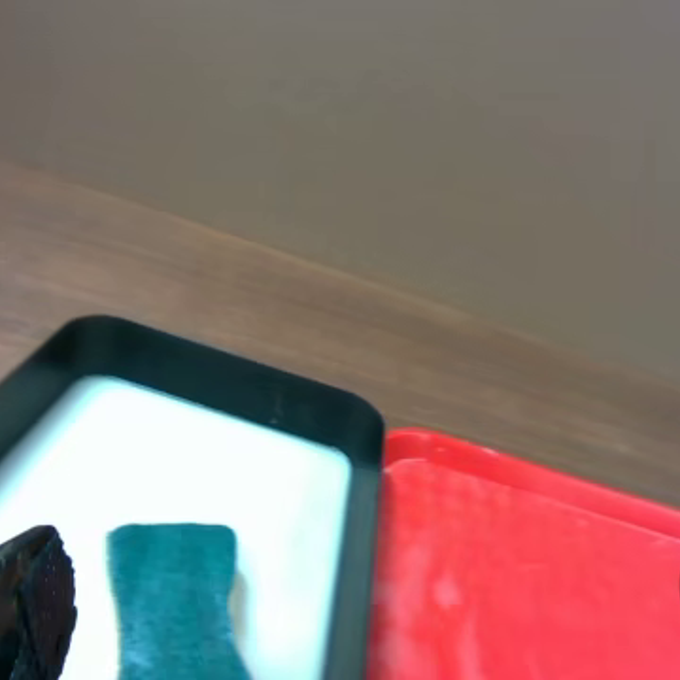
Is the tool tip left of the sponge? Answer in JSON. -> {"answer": false}
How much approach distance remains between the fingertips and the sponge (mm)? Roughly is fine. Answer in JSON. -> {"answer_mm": 95}
